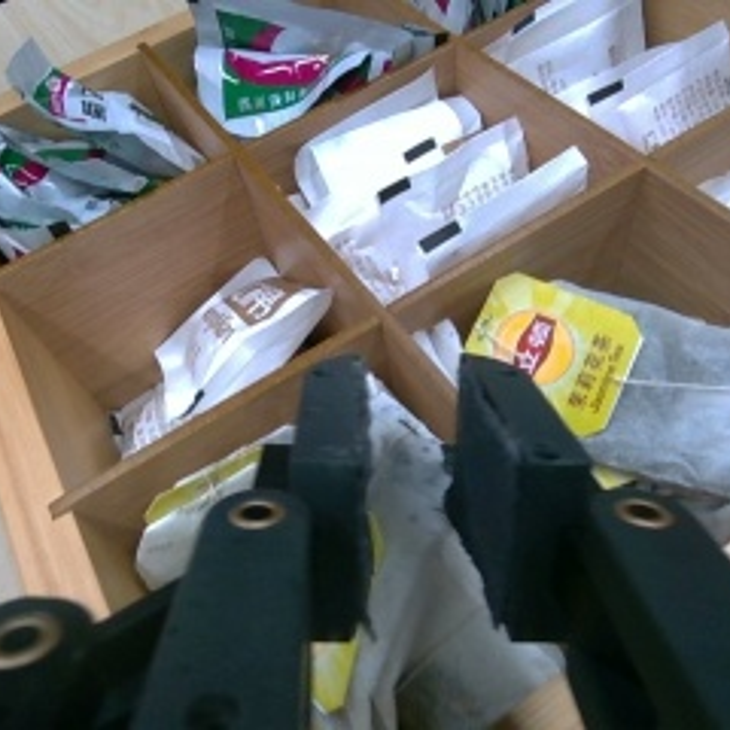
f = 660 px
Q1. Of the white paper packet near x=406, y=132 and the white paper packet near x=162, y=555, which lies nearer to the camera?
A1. white paper packet near x=162, y=555

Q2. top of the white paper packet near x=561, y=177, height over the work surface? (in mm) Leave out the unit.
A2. 77

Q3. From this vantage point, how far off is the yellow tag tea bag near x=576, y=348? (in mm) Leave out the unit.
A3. 135

